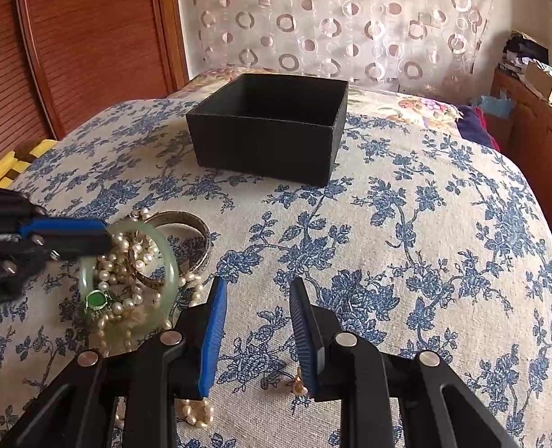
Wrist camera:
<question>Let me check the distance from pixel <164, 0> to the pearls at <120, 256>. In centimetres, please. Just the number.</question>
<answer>144.2</answer>
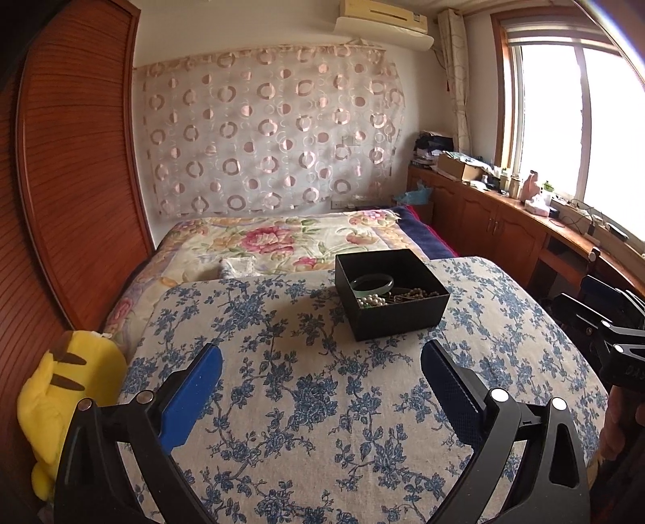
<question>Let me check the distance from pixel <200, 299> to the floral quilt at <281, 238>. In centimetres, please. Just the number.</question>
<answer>87.3</answer>
